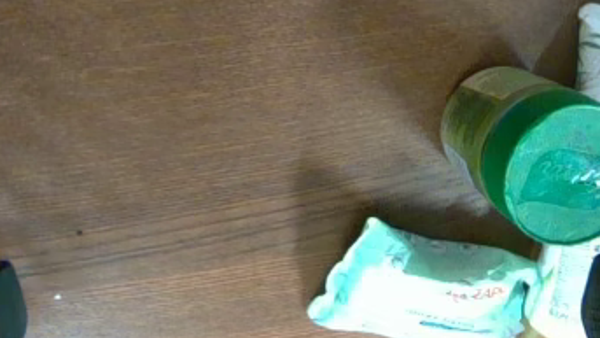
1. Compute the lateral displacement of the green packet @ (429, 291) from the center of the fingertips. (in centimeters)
6.5 cm to the right.
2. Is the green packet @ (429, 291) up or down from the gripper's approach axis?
Down.
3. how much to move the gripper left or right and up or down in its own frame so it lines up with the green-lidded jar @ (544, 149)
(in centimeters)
10.1 cm to the right; 5.7 cm down.
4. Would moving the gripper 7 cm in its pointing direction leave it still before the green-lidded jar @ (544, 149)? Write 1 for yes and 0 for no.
1
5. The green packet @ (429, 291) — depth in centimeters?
~30.1 cm.
